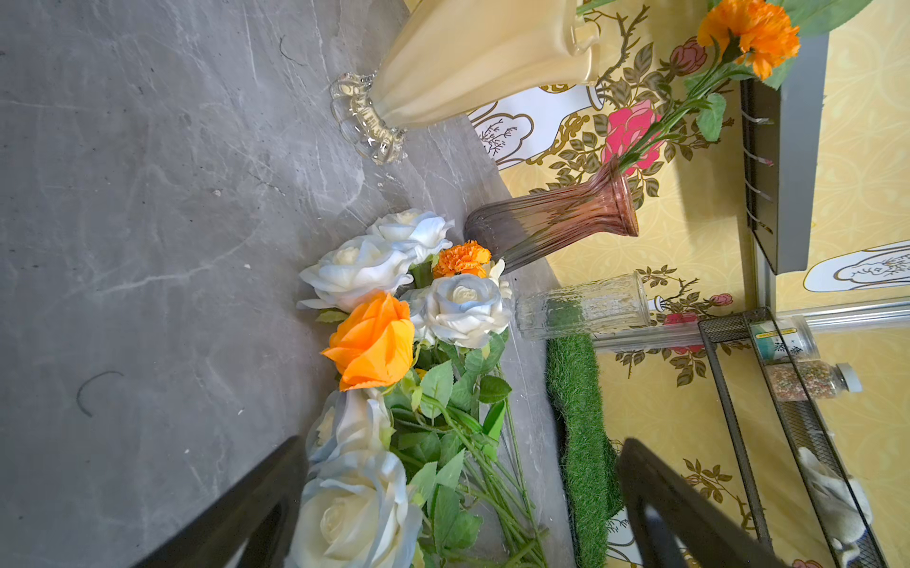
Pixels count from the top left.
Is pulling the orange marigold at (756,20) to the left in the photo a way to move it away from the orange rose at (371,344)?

no

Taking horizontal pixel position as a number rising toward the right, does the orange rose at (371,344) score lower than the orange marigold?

yes

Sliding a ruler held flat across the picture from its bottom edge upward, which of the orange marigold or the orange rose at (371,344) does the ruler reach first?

the orange rose

